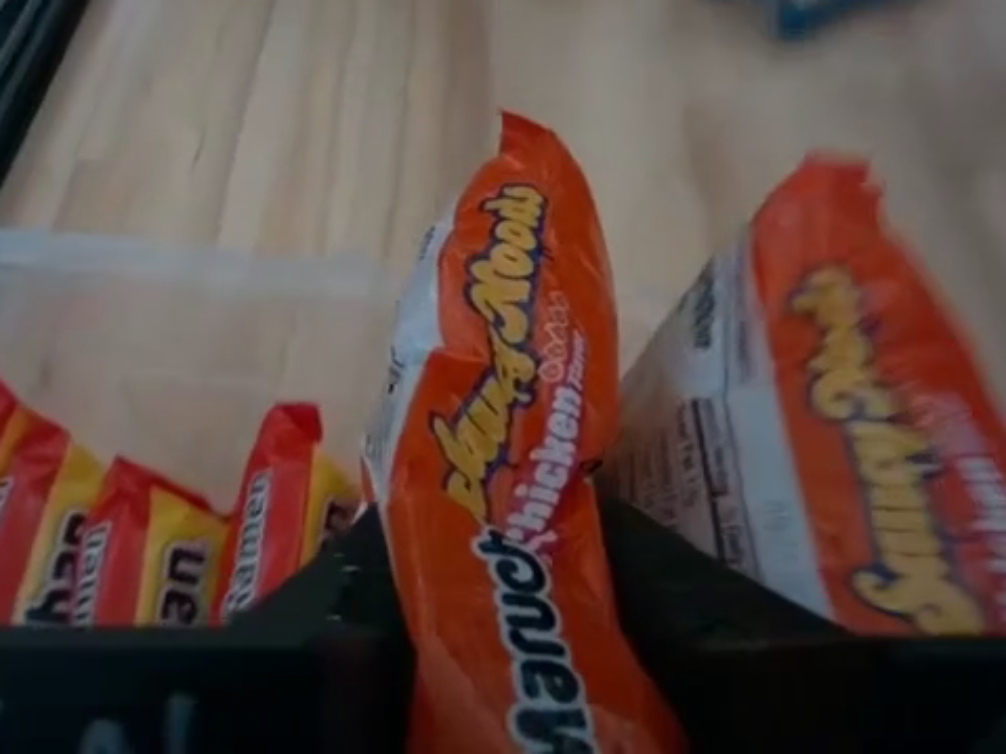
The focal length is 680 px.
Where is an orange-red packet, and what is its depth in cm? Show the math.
Pixel: (152, 542)
Edge pixels: (82, 538), (220, 565)
Size in pixels = √((220 − 82)² + (565 − 538)²) = 141 px
Physical size ≈ 3.6 cm
Depth = focal length × physical size ÷ size in pixels = 680 × 3.6 ÷ 141 = 17.4 cm
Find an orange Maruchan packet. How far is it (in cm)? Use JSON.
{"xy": [488, 437], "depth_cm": 8.1}
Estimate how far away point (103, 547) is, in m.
0.173
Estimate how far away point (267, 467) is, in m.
0.178
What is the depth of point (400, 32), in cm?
44.0
